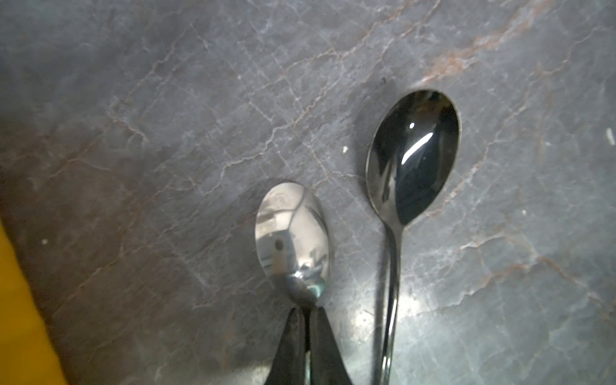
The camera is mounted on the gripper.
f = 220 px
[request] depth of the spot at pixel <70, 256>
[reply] That's 9.3 centimetres.
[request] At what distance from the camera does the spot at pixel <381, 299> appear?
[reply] I'd estimate 10.4 centimetres.
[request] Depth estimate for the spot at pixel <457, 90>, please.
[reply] Somewhere near 10.8 centimetres.
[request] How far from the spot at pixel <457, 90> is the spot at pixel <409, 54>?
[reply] Somewhere around 2.9 centimetres.
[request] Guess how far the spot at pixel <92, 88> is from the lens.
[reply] 9.4 centimetres from the camera.
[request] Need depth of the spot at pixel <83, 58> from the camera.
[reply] Somewhere near 9.4 centimetres.
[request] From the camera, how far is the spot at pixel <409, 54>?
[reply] Estimated at 10.6 centimetres.
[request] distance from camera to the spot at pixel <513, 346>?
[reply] I'd estimate 11.0 centimetres.
